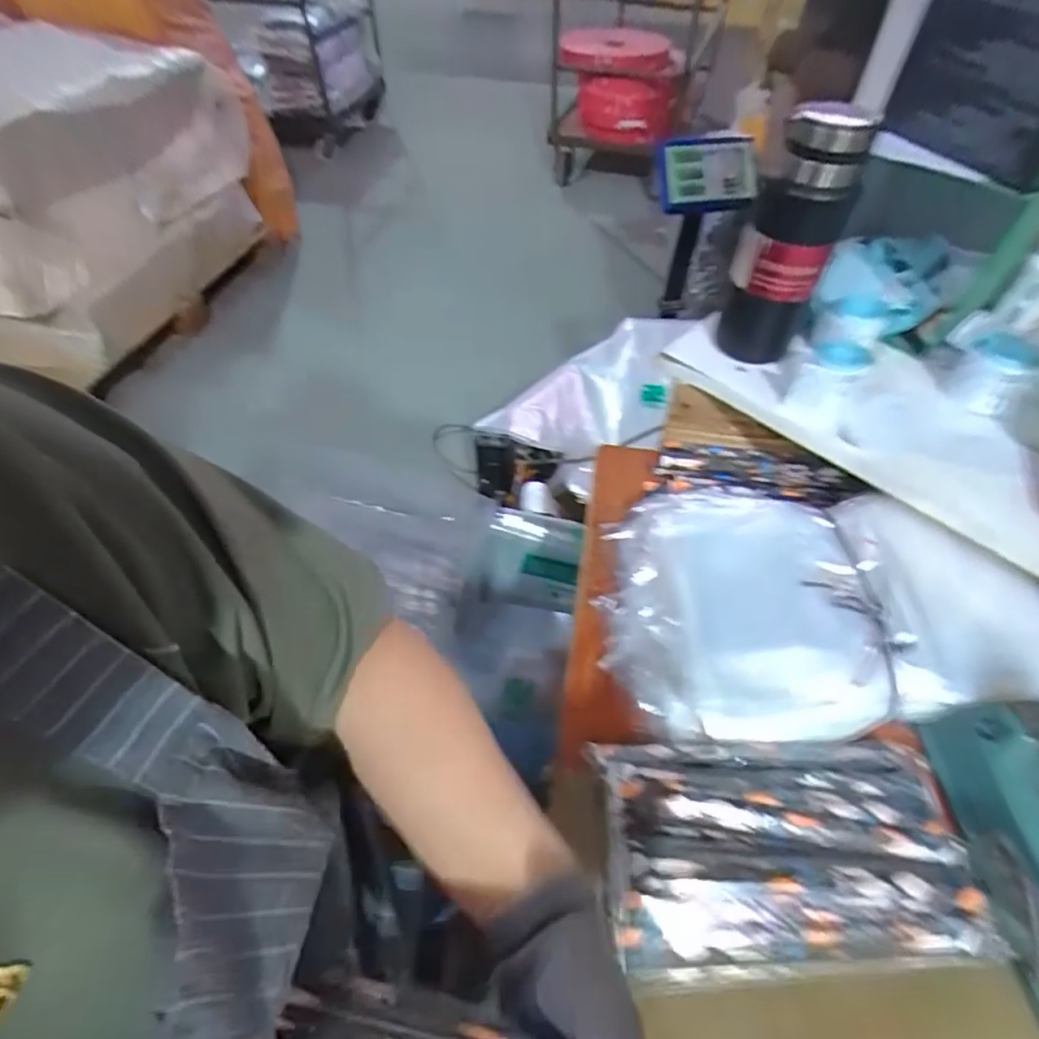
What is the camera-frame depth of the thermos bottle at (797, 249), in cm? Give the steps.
Edges: (844, 103), (741, 361)
Actual size across the line of sight ≈ 26.1 cm
Size in the image = √((844 − 741)² + (361 − 103)²) = 278 px
Focal length ≈ 560 px
Depth = focal length × actual size ÷ size in the image = 560 × 26.1 ÷ 278 = 52.6 cm
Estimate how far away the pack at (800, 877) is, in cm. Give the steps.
Edges: (605, 885), (968, 855)
Actual size across the line of sight ≈ 25.9 cm
Size in the image = √((968 − 605)² + (885 − 855)²) = 364 px
Depth = focal length × actual size ÷ size in the image = 560 × 25.9 ÷ 364 = 39.8 cm
